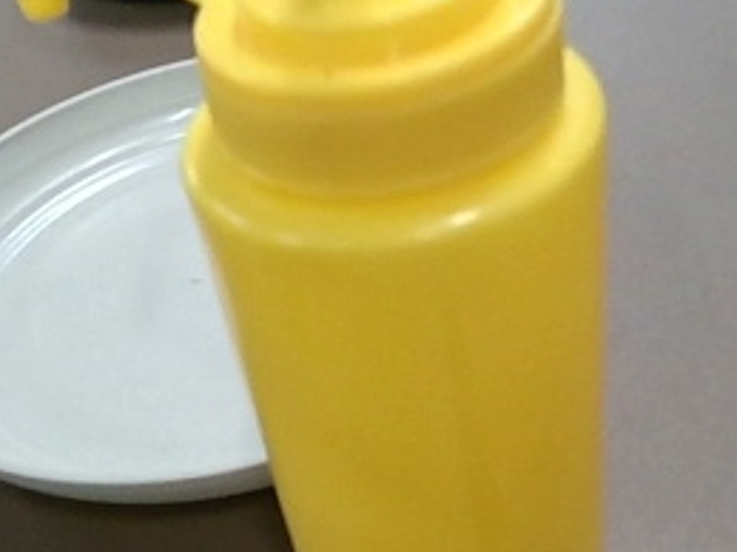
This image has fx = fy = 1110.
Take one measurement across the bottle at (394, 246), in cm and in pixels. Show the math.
Physical span ≈ 4.4 cm
Edge pixels: (231, 321), (604, 152)
Span in the image = √((604 − 231)² + (321 − 152)²) = 409 px
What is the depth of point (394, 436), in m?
0.124
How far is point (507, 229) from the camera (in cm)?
10.7
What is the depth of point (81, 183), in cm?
36.3
